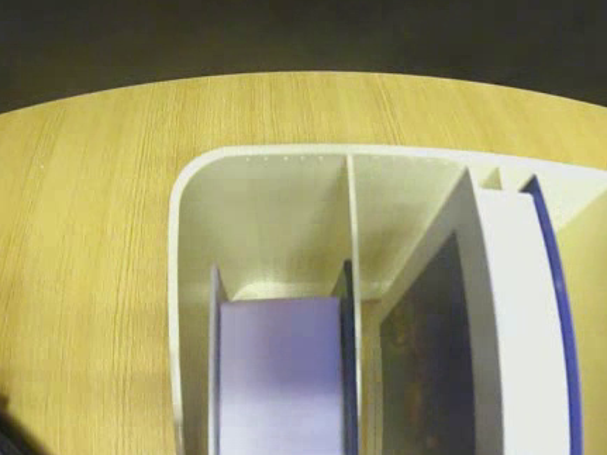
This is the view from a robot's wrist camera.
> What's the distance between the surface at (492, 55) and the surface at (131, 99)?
41.3 cm
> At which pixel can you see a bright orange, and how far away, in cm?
This image doesn't seem to have a bright orange in it.
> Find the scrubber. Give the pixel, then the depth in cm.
I don't see the scrubber anywhere in the frame.
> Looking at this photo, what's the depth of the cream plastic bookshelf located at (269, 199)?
26.0 cm
